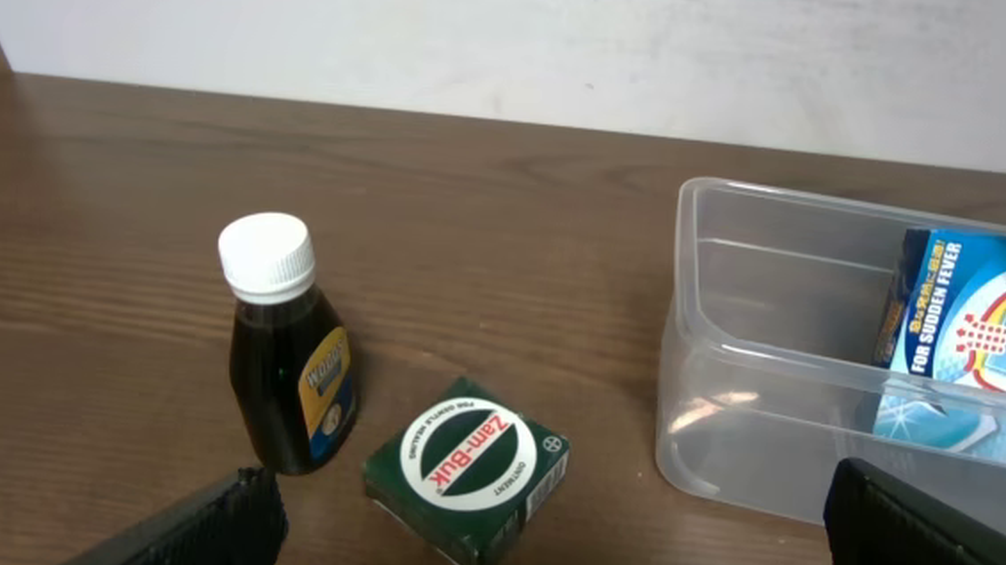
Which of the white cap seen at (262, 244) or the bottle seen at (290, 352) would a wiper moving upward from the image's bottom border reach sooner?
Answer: The bottle
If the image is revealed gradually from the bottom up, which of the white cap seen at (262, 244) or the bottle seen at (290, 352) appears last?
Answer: The white cap
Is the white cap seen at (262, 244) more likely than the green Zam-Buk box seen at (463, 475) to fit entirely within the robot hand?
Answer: Yes
